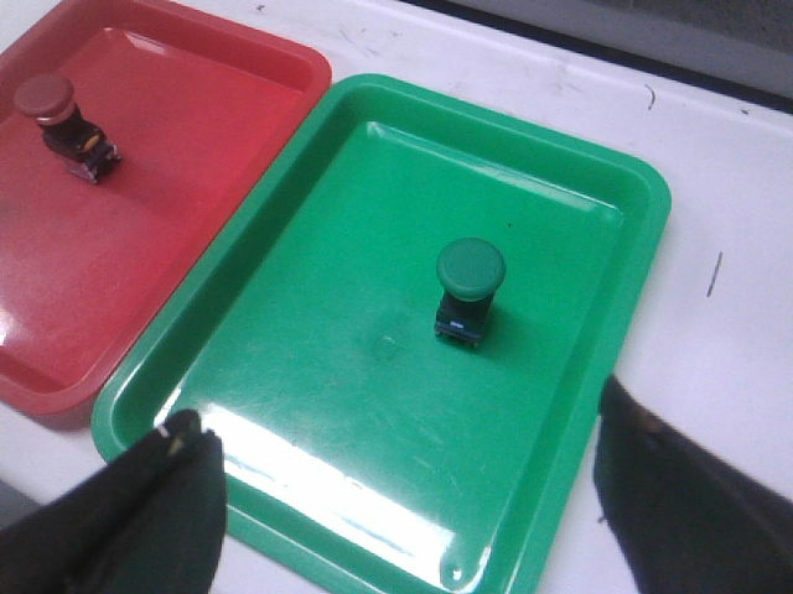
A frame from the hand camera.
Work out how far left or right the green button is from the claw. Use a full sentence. Compared with the fingertips, the green button sits off to the side by 0.039 meters to the right.
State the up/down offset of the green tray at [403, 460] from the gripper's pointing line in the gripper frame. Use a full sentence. The end-effector-frame vertical offset from the gripper line to the green tray comes out to 0.155 meters down.
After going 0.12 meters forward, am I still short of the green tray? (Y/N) Y
